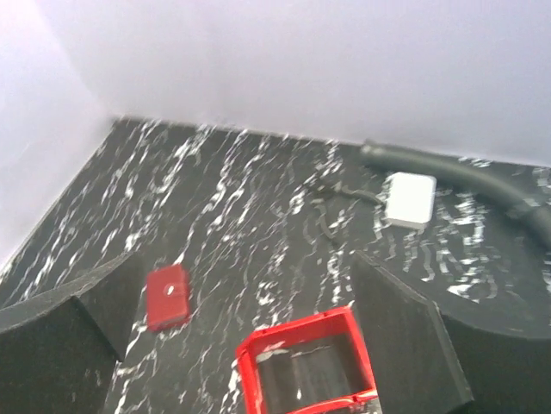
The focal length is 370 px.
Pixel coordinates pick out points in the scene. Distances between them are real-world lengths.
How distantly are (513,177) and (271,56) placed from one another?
1.630ft

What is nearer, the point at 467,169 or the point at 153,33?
the point at 467,169

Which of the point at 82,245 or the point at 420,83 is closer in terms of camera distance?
the point at 420,83

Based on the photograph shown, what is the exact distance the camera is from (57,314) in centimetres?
8.2

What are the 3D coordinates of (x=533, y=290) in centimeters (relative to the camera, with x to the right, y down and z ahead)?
(38.4, 12.4, 57.8)

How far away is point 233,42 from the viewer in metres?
0.72

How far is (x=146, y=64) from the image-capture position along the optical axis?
835 millimetres

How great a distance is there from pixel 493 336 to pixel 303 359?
0.54 meters

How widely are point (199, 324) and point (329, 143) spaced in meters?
0.46

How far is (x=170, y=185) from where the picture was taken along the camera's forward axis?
0.83 m

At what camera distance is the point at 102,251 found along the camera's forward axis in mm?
750

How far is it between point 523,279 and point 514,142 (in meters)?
0.25

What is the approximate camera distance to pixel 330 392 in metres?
0.54

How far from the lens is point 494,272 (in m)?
0.60

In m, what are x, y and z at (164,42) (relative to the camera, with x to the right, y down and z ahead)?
(-0.236, -0.346, 0.773)

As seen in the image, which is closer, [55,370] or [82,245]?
[55,370]

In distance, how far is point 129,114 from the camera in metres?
1.00

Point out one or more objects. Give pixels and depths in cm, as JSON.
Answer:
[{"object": "bin", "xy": [247, 366], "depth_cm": 53.2}, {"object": "card holder", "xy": [167, 296], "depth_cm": 65.5}]
